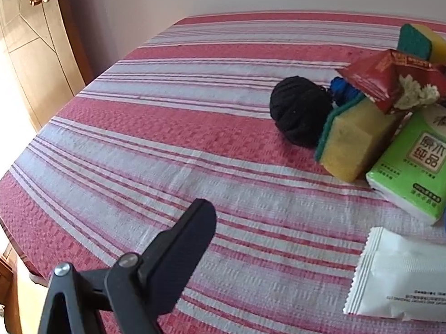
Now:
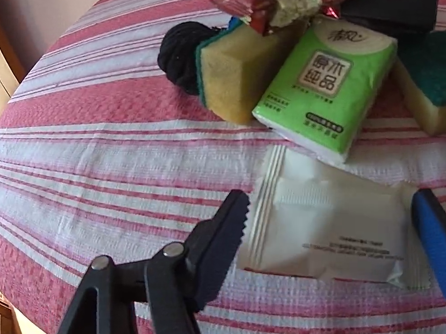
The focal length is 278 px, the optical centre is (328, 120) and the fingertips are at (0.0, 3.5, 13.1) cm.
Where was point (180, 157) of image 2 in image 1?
[287, 201]
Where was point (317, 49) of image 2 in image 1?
[425, 130]
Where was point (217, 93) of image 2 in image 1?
[338, 155]
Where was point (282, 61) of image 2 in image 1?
[394, 135]
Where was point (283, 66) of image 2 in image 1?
[395, 140]
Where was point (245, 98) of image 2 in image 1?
[363, 163]
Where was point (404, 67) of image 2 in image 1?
out of view
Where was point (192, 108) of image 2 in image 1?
[298, 158]
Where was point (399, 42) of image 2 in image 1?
out of view
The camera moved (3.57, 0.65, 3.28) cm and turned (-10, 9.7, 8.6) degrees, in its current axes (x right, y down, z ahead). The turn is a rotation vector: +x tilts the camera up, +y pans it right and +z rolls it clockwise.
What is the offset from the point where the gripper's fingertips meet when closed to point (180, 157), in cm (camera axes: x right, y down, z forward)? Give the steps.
Same point in image 1: (287, 201)
Lens distortion: too large to triangulate
Depth by eye ≈ 14.6 cm
Right of the camera ≈ -8.7 cm
Down from the camera ≈ 2.2 cm
From the fingertips = (right, down, depth) − fingertips = (-8.7, 2.2, 14.6) − (0.0, 3.5, 13.1) = (-8.7, -1.3, 1.5) cm
Is that point where the fingertips would close? no
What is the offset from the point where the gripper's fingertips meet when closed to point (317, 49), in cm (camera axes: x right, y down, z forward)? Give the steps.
Same point in image 1: (425, 130)
Lens distortion: too large to triangulate
Depth by eye ≈ 14.1 cm
Right of the camera = (x − centre x) × depth / focal length = (317 − 328) × 14.1 / 278 = -0.6 cm
Down from the camera = (y − centre y) × depth / focal length = (49 − 120) × 14.1 / 278 = -3.6 cm
From the fingertips = (right, down, depth) − fingertips = (-0.6, -3.6, 14.1) − (0.0, 3.5, 13.1) = (-0.6, -7.1, 1.0) cm
Is that point where the fingertips would close? no
